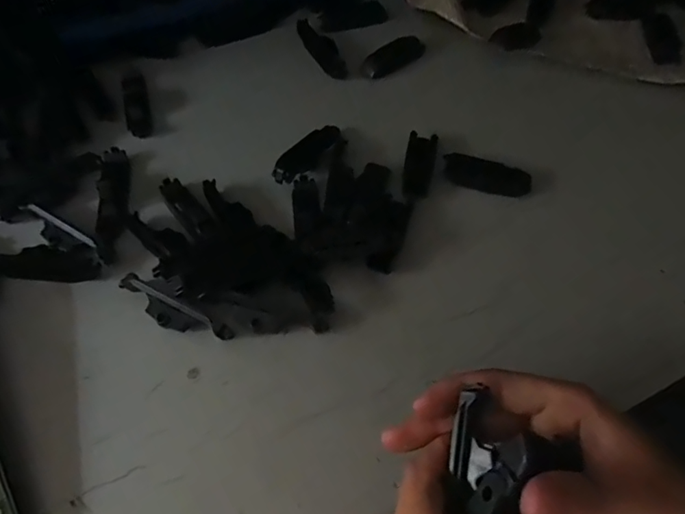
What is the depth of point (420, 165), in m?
0.383
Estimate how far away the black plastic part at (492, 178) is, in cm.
37.8
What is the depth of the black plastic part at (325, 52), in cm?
44.8
